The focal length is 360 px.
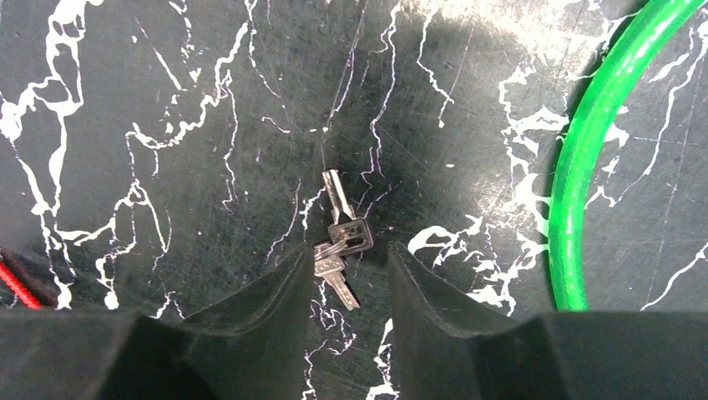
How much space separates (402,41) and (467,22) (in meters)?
0.024

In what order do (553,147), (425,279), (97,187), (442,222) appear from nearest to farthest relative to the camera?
(425,279)
(553,147)
(442,222)
(97,187)

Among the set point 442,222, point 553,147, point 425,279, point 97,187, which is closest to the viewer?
point 425,279

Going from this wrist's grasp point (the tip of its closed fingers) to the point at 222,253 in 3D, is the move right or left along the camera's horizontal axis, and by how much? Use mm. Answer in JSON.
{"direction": "left", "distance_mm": 67}

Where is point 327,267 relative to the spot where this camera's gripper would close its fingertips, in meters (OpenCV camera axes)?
(-0.011, 0.012, 0.027)

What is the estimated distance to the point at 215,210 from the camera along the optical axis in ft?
0.588

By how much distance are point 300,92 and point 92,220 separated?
14.1 centimetres

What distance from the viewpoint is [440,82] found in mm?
139

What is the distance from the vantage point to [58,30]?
0.157m

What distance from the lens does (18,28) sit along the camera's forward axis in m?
0.160

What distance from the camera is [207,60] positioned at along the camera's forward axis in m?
0.151

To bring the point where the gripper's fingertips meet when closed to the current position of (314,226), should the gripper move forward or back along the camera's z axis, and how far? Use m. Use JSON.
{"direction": "forward", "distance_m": 0.023}

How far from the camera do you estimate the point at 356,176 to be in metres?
0.159

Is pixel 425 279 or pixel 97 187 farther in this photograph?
pixel 97 187

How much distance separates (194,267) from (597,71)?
20.4cm

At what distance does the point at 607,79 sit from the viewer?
0.399ft

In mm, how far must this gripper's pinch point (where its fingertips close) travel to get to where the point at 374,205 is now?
25

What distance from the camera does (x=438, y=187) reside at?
155 millimetres

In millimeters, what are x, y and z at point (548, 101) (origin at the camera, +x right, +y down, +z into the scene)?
(72, -38, 134)

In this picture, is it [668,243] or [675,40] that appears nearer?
[675,40]

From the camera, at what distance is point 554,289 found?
6.09 inches

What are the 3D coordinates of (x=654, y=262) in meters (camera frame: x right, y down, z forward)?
(0.126, 0.025, 0.150)

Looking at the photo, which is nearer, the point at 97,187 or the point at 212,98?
the point at 212,98

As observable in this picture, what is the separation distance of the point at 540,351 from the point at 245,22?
15.1 centimetres

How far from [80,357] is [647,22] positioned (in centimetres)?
15.9

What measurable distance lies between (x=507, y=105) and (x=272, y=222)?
0.115 m

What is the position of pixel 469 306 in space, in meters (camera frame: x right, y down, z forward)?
(0.027, 0.024, 0.083)
